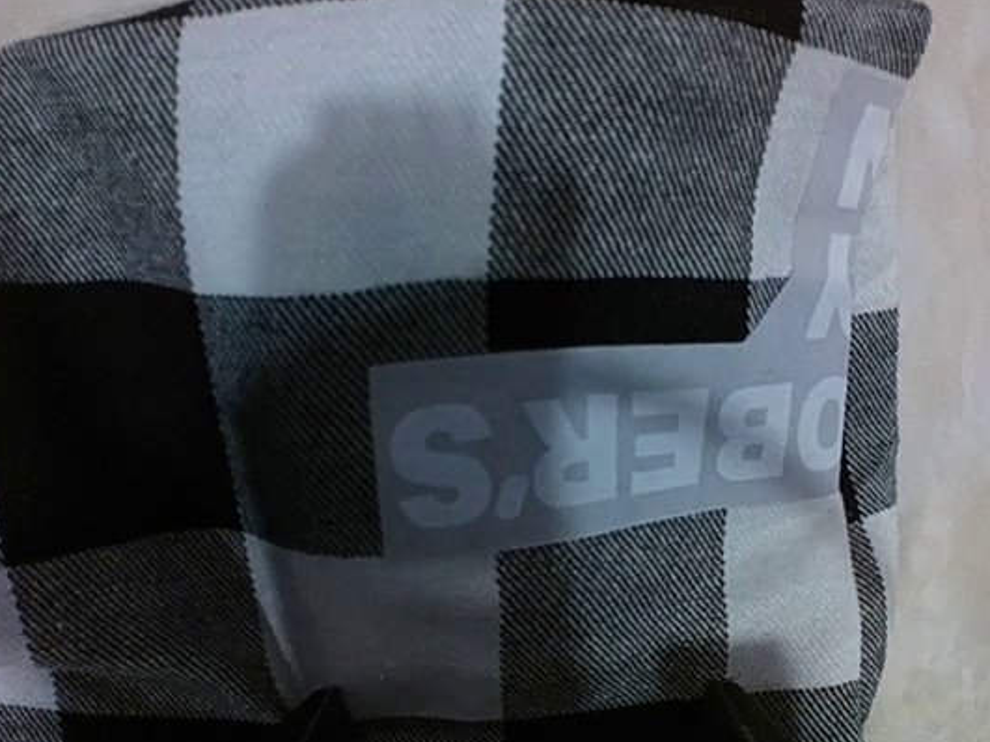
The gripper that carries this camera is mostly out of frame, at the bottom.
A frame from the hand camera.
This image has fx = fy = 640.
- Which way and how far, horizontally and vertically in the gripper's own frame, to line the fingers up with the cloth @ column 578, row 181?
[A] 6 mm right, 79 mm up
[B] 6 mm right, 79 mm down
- A
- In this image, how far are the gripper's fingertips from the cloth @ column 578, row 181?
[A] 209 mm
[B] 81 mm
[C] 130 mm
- B
